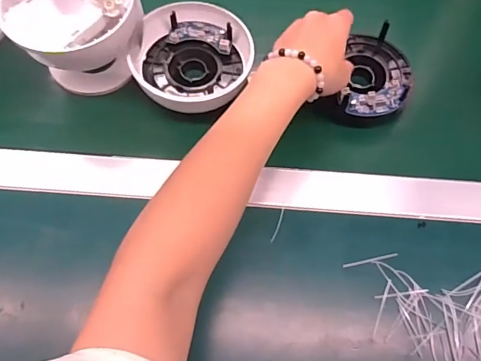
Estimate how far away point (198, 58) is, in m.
0.385
